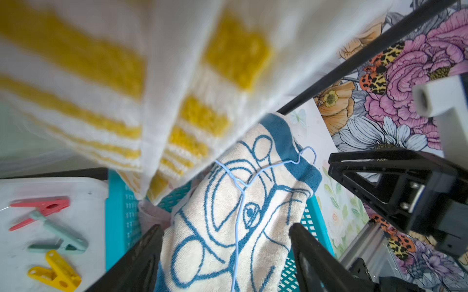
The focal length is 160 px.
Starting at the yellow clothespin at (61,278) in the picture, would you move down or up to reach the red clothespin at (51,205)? up
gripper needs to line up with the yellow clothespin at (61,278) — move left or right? left
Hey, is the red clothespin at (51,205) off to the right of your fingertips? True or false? false
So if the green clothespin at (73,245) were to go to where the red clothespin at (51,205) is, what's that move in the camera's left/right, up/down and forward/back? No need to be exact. left 2 in / up 2 in / forward 0 in
